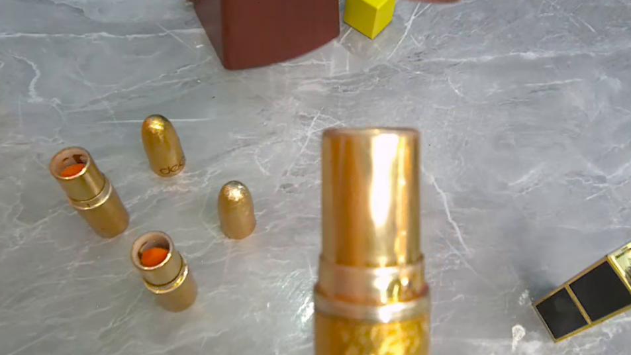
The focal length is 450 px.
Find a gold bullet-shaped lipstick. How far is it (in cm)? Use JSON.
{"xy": [371, 317], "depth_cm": 6.5}
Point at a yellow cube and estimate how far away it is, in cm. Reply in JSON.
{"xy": [371, 8], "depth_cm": 33.4}
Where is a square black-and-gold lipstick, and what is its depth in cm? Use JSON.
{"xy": [627, 279], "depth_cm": 19.8}
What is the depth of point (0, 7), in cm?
31.1
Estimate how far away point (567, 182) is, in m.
0.314
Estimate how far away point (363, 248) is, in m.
0.066
